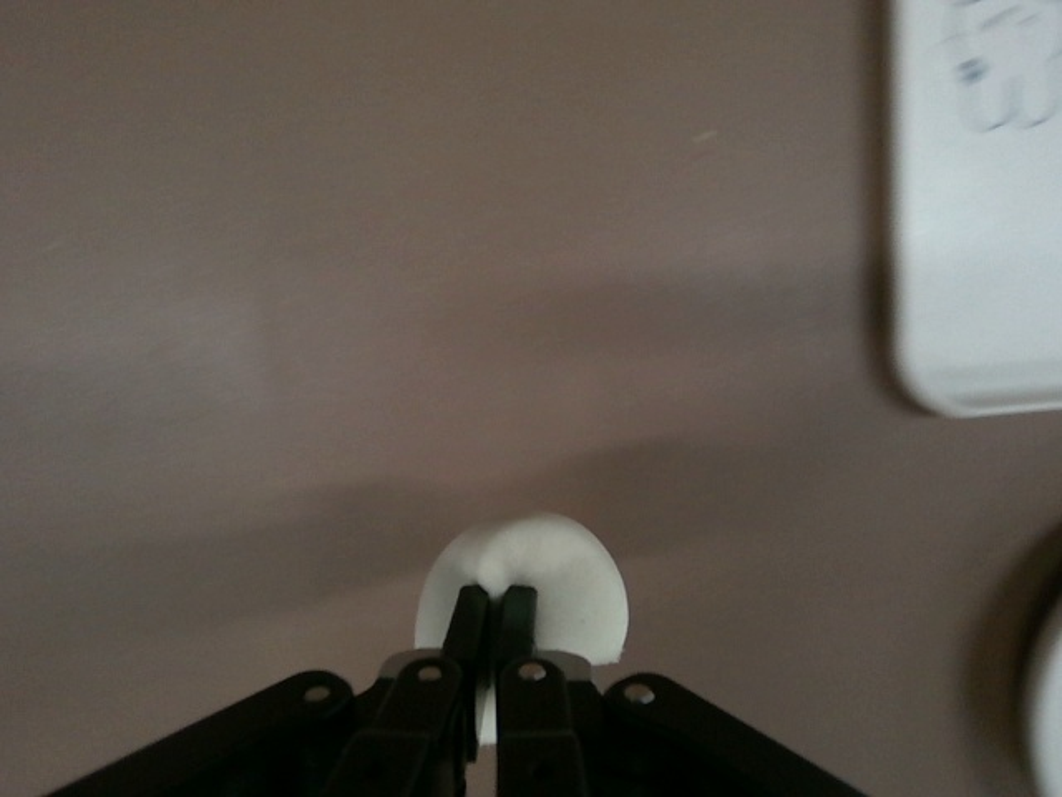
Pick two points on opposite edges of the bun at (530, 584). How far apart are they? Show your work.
True size ≈ 5.5 cm
Opposite edges: (429, 575), (624, 594)
Size in the image = √((624 - 429)² + (594 - 575)²) = 196 px
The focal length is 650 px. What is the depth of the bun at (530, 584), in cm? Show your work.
Distance from the camera = focal length × true size / size in the image = 650 × 5.5 / 196 = 18.2 cm
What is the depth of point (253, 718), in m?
0.10
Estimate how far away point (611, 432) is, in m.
0.27
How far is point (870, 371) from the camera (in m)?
0.28
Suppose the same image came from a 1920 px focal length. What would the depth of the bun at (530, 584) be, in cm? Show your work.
Distance from the camera = focal length × true size / size in the image = 1920 × 5.5 / 196 = 53.9 cm
